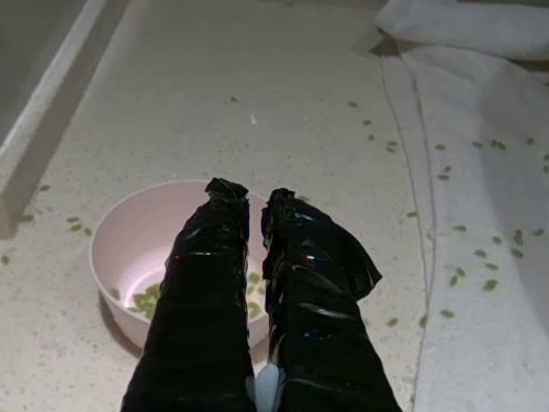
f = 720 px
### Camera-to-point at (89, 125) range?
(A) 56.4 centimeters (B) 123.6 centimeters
A

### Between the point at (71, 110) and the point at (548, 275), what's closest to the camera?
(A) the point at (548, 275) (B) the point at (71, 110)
A

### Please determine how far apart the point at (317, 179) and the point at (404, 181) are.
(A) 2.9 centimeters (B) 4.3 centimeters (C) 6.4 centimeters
C

